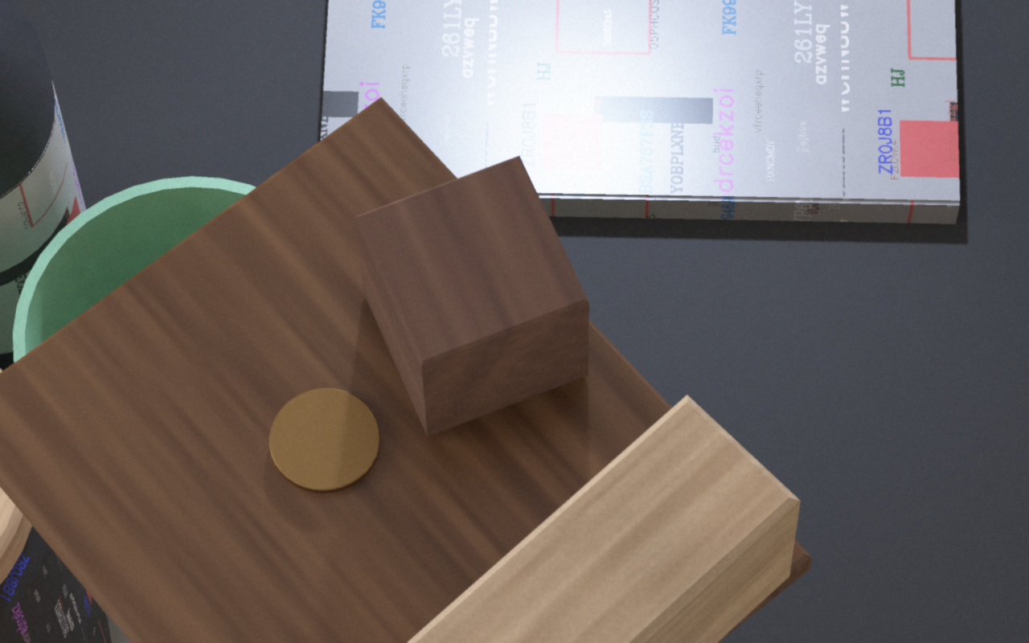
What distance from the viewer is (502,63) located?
1033 mm

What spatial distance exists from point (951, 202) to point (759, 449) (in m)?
0.089

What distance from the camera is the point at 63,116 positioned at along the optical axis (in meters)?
1.042

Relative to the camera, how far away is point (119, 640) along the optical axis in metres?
0.973

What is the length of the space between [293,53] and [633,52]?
98mm

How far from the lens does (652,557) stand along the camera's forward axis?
61.9 cm

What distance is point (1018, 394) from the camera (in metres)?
1.001

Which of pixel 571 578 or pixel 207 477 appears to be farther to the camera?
pixel 207 477

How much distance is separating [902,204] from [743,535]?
1.328 ft

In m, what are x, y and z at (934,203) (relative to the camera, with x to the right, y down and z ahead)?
(0.116, -0.032, 1.013)

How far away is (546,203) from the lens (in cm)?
101.9

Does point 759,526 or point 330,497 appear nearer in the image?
point 759,526

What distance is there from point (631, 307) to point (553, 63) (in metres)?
0.075

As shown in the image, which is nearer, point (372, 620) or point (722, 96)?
point (372, 620)

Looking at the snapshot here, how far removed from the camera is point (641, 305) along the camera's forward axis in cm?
101.4

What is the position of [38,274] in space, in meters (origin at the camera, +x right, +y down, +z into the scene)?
(-0.120, -0.012, 0.928)

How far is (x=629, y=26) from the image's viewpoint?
1.038m
